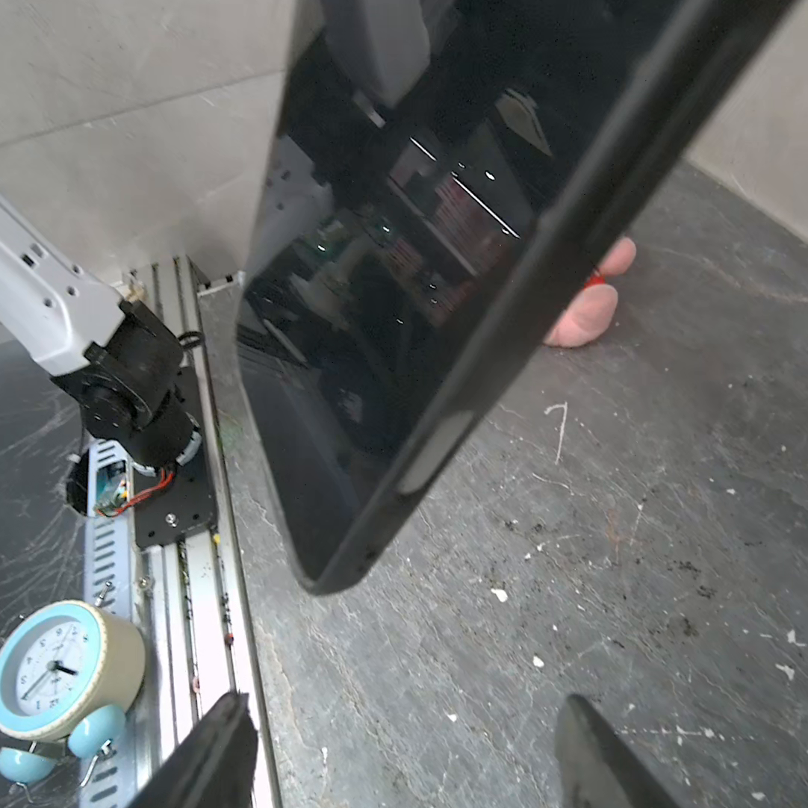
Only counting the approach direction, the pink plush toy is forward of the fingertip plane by 41.1 centimetres.
